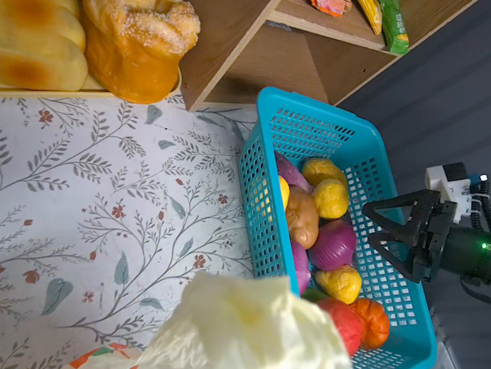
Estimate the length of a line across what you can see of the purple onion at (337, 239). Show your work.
Physical size ≈ 7.4 cm
Edges: (323, 269), (346, 223)
Size in the image = √((346 − 323)² + (269 − 223)²) = 51 px
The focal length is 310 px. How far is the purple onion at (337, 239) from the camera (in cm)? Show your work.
Depth = focal length × physical size ÷ size in the image = 310 × 7.4 ÷ 51 = 45.0 cm
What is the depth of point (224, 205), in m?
0.423
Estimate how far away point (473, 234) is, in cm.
35.9
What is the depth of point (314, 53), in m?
0.608
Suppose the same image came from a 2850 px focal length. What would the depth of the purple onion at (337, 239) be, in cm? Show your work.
Depth = focal length × physical size ÷ size in the image = 2850 × 7.4 ÷ 51 = 413.5 cm
